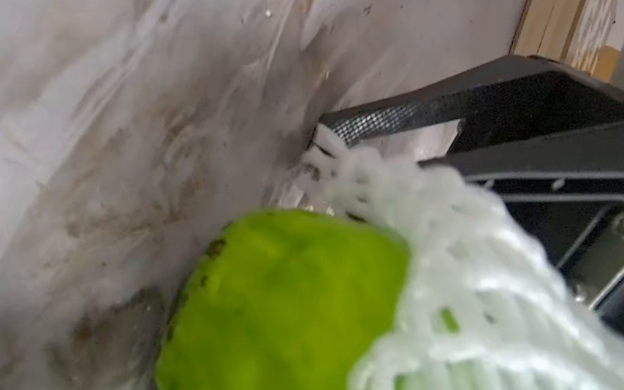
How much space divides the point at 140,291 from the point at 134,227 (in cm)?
1.6

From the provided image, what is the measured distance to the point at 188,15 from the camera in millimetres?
102

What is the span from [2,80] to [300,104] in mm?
96

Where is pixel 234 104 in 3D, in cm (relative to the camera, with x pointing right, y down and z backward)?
(-2.0, -2.1, -12.3)

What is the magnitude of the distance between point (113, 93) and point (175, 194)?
30mm

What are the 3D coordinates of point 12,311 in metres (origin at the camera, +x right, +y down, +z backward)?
(-0.053, 0.020, -0.077)

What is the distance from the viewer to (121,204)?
0.096 metres

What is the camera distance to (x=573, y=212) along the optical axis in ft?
0.496

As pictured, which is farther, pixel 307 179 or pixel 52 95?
pixel 307 179

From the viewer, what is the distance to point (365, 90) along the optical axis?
0.631ft

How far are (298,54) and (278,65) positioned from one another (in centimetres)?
1.0

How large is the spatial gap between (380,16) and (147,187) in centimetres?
11.5

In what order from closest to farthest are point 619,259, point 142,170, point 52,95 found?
1. point 52,95
2. point 142,170
3. point 619,259

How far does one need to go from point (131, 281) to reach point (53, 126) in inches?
1.57

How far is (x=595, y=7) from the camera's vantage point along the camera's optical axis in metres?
0.426

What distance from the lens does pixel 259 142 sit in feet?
0.453

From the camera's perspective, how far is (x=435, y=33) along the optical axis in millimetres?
241

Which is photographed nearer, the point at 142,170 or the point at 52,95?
the point at 52,95

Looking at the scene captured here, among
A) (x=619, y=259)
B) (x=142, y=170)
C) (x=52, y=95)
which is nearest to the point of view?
(x=52, y=95)

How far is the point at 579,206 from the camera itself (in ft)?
0.494

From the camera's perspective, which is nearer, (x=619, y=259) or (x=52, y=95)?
(x=52, y=95)

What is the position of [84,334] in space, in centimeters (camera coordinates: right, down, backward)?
(-4.8, 2.8, -9.4)

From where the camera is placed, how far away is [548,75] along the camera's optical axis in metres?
0.188
